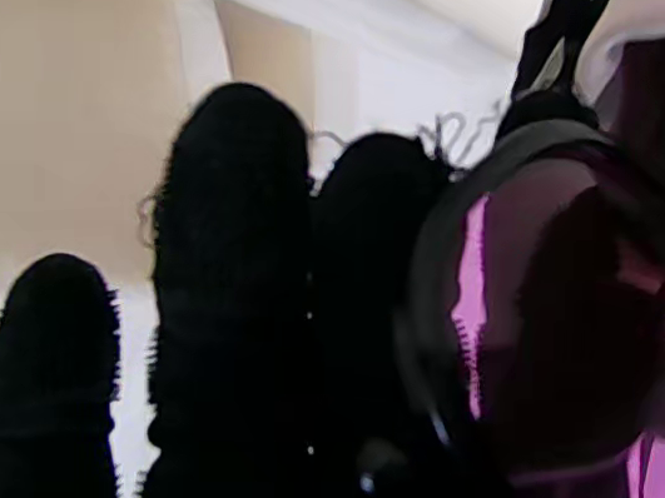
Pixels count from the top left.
Q: Let me know the depth of the spot at (227, 16).
A: 19.0 inches
Q: Which is further into the scene, the spot at (432, 105) or the spot at (21, 205)?
A: the spot at (432, 105)
Q: In this photo, does the spot at (499, 24) lie less than 10 inches from the point the shot was taken from? Answer yes or no.
A: no
